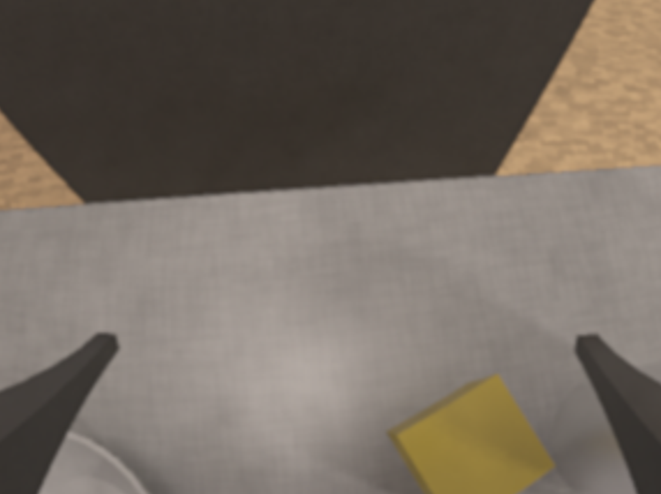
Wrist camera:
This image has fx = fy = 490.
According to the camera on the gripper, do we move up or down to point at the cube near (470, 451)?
down
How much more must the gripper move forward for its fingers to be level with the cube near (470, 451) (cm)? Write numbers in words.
six centimetres
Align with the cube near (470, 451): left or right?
right
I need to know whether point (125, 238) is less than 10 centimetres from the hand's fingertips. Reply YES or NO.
NO
